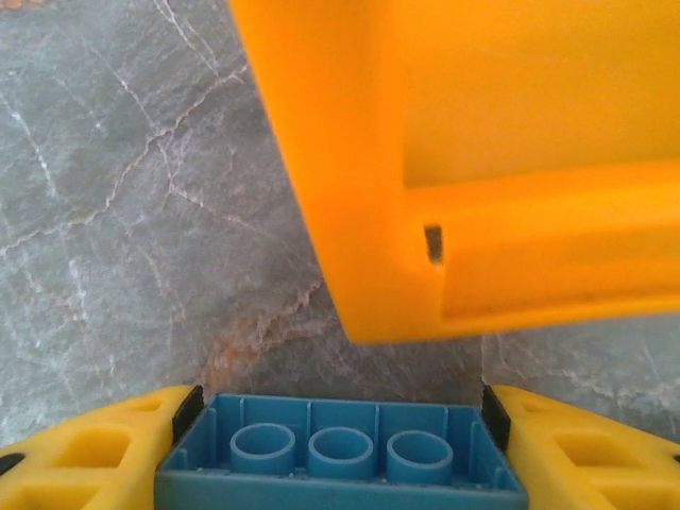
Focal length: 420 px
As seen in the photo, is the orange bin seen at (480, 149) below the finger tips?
No.
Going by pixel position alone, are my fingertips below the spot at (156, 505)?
No.
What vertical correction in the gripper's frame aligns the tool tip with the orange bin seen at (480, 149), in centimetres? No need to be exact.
Up by 5 centimetres.
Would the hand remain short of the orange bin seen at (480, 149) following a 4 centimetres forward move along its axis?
No.
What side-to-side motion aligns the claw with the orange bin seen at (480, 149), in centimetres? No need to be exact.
Right by 3 centimetres.
